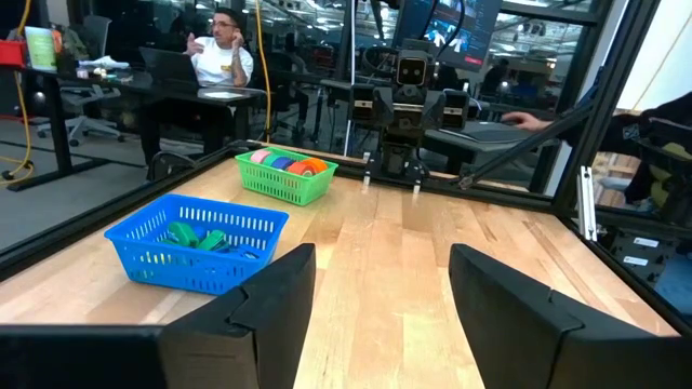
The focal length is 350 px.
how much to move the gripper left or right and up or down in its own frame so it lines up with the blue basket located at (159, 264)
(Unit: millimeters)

The alignment correction needed for the blue basket located at (159, 264) in gripper coordinates is 193 millimeters to the left and 118 millimeters down.

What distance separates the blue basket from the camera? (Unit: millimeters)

From where the picture was taken, the blue basket is about 334 millimeters away.

